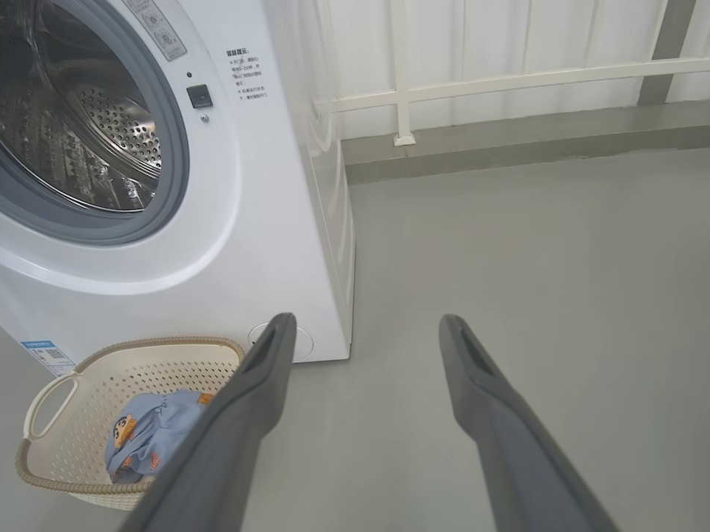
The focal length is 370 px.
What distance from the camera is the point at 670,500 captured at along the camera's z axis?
1.291 feet

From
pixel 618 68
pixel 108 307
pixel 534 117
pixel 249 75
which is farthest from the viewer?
pixel 534 117

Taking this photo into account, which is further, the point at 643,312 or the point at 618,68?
the point at 618,68

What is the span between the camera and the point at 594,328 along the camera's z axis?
59.5 cm

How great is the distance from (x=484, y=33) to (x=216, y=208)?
0.972 meters

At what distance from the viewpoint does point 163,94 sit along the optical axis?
36.7 centimetres

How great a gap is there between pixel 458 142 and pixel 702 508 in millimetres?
1004

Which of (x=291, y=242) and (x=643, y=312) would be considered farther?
(x=643, y=312)

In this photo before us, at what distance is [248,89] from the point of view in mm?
348

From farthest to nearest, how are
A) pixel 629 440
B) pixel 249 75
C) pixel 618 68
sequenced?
pixel 618 68, pixel 629 440, pixel 249 75

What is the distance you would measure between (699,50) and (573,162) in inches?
19.72

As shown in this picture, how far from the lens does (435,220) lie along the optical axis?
0.915m

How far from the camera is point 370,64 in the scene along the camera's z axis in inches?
41.67

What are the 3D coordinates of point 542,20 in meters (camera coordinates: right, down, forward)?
(0.514, -0.676, 0.984)

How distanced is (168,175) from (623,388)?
0.662 meters

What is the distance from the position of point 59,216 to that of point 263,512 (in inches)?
18.66

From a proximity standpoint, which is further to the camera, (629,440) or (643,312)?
(643,312)

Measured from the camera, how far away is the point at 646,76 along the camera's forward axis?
3.619 ft

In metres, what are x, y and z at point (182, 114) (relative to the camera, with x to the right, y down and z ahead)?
(-0.182, -0.159, 0.381)

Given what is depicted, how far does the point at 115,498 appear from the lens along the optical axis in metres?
0.413

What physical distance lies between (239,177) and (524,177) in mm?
870

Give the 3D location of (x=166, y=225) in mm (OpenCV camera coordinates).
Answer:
(-245, -52, 471)

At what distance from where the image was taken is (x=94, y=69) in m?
0.588
